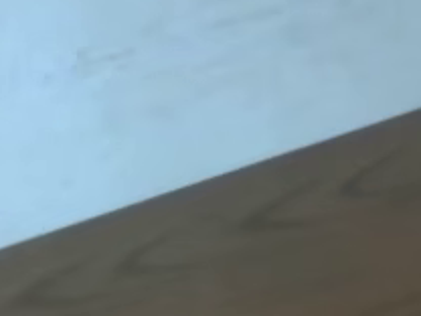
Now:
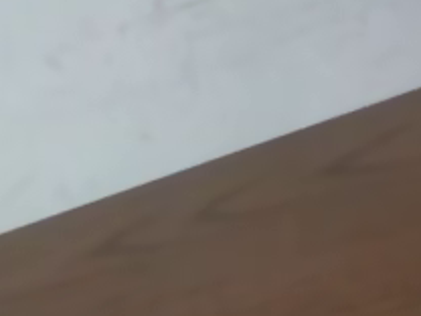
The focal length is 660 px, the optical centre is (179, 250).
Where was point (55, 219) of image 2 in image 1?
out of view
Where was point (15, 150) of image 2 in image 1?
out of view
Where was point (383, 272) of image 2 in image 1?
out of view
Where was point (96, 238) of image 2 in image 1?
[16, 287]
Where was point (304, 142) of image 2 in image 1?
[220, 192]
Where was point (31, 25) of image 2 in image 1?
out of view
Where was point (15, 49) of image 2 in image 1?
out of view
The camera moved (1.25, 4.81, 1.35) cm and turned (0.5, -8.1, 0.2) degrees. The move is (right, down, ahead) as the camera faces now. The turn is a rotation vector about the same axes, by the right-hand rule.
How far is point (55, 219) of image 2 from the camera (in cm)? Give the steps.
Match in image 1: out of view, so can't triangulate
Depth by eye ~ 61.7 cm
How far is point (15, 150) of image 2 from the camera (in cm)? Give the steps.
Match in image 1: out of view, so can't triangulate
Depth by eye ~ 59.8 cm
